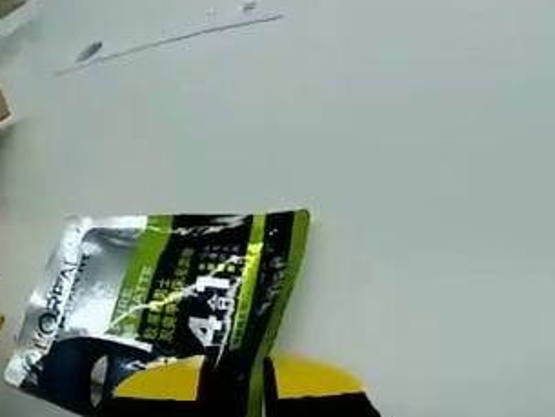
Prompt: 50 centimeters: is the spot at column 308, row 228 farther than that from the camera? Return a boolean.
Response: false

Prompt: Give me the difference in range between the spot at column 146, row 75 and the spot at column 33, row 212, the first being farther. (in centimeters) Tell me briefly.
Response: Just about 7.5 centimeters.

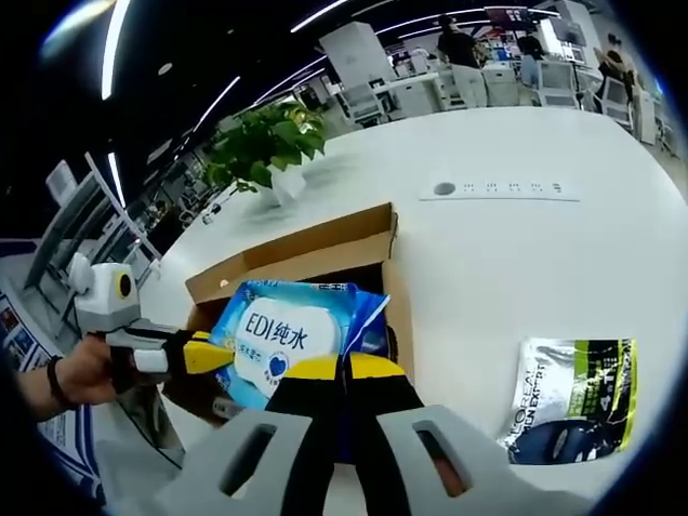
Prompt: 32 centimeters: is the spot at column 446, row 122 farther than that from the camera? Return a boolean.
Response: true

